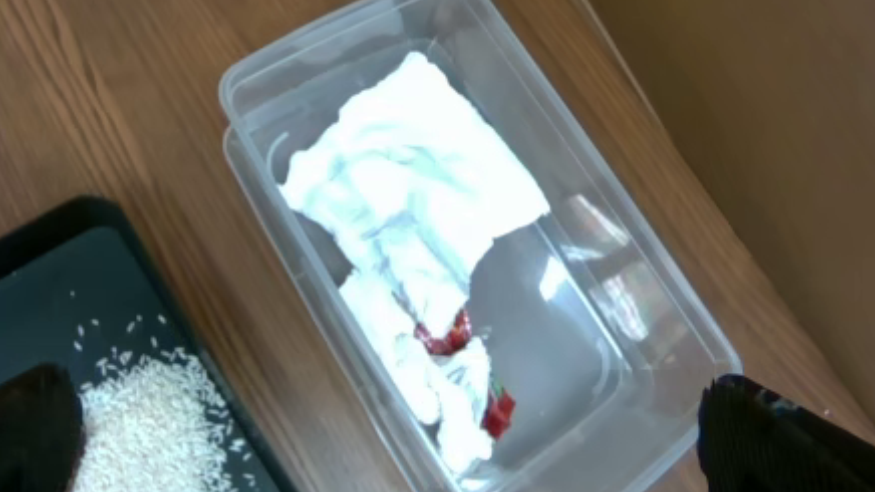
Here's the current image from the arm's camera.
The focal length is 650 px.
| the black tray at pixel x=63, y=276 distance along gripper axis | 26.8 centimetres |
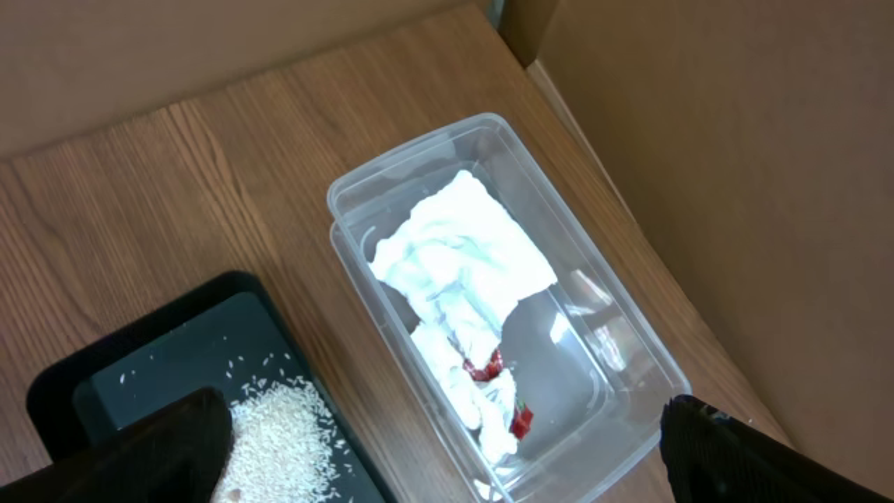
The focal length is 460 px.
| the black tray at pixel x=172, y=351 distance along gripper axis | 24.7 centimetres |
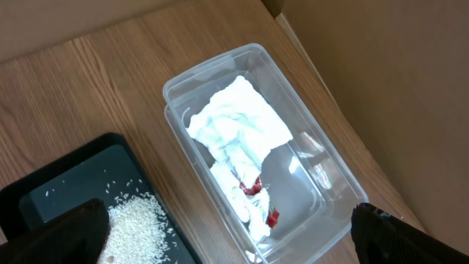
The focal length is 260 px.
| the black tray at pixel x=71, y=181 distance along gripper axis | 24.3 centimetres |
